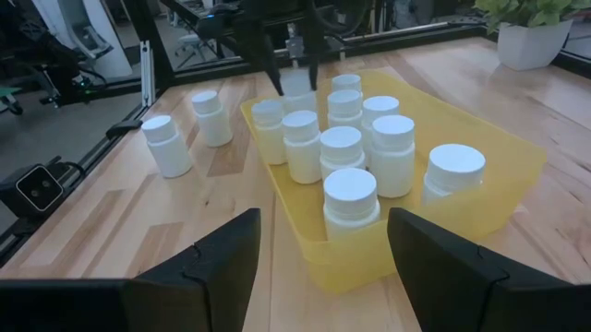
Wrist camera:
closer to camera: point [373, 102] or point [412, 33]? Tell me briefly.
Going with point [373, 102].

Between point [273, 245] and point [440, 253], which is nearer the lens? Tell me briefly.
Looks like point [440, 253].

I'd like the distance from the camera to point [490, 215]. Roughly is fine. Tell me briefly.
Close to 0.22 m.

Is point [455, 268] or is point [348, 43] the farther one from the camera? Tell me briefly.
I'd go with point [348, 43].

